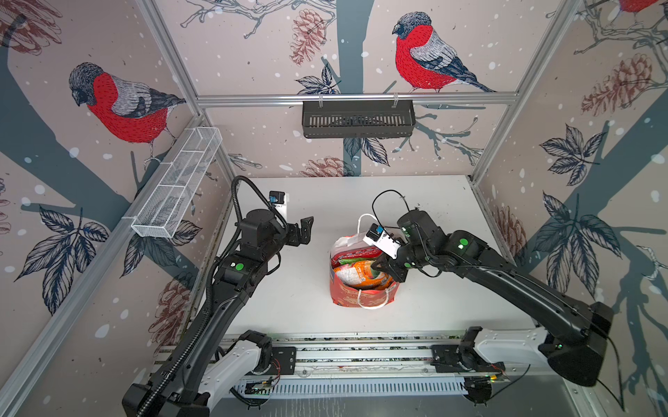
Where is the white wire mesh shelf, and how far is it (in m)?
(175, 192), 0.773 m
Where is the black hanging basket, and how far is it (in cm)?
(347, 119), 107.7 cm
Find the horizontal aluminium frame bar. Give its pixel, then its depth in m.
(361, 104), 0.932 m
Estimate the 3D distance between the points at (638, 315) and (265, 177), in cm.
130.4
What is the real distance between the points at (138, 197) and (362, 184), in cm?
84.4
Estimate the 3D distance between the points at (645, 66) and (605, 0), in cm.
23.6
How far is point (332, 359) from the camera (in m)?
0.760
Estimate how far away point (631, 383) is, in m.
0.601
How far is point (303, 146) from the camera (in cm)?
114.8
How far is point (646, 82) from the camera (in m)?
0.536
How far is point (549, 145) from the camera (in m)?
0.803
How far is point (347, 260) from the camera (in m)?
0.753
